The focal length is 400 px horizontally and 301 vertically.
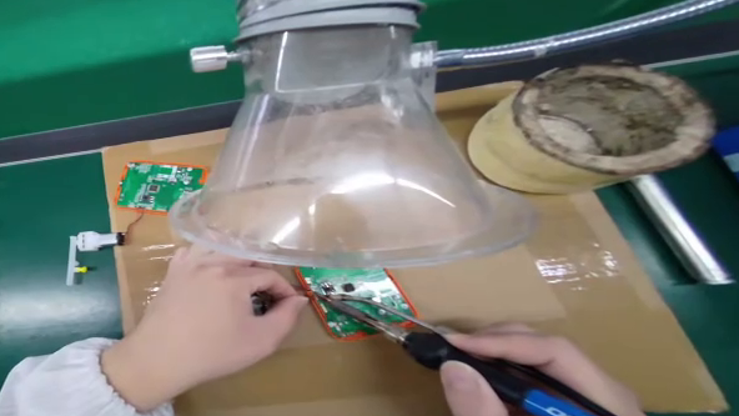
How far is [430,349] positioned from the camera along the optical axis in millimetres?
269

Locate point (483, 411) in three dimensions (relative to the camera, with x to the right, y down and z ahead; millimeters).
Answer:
(48, 129, 244)

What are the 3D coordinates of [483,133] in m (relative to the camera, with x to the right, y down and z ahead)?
(0.075, -0.074, 0.370)

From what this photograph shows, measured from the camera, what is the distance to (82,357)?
0.208 metres

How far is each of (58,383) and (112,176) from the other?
0.216 metres

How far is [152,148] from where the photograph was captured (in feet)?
1.050

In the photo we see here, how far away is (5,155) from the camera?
0.942ft

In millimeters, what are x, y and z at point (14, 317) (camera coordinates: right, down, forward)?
(-284, 132, 258)

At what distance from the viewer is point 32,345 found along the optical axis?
0.255m

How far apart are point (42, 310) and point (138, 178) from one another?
0.177 m

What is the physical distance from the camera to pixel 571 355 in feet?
0.872

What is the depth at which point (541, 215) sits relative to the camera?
388 mm

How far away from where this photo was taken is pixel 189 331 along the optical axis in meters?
0.218

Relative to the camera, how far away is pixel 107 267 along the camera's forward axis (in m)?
0.289
